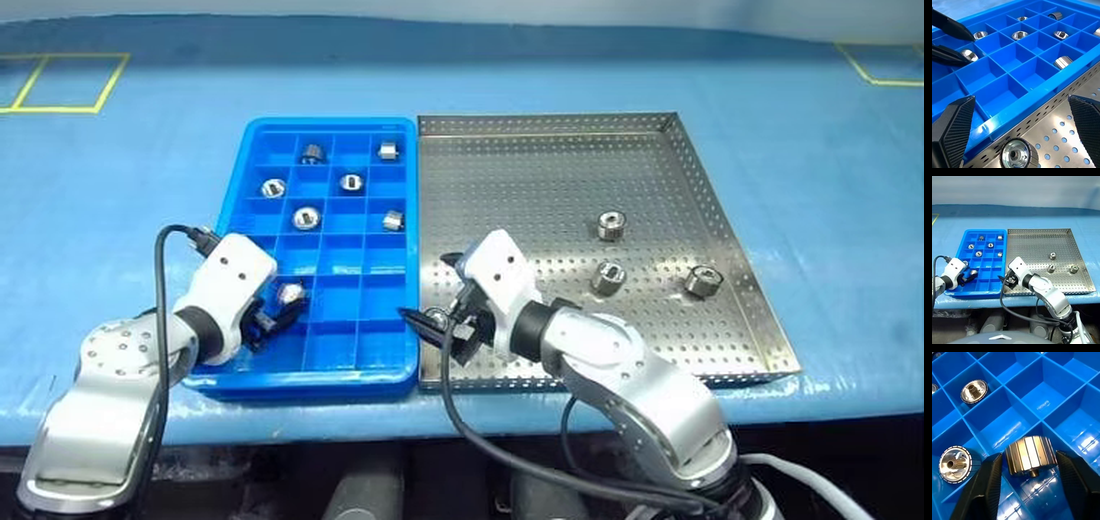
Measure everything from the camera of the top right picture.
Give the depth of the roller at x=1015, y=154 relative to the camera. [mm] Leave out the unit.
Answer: 143
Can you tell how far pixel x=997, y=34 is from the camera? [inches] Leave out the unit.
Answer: 10.6
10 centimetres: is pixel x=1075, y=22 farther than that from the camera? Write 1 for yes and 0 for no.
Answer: 1
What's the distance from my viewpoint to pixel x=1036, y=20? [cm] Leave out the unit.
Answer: 31.3
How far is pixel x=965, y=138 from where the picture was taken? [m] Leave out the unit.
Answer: 0.080
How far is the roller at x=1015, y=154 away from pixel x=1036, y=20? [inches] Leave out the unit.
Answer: 10.9
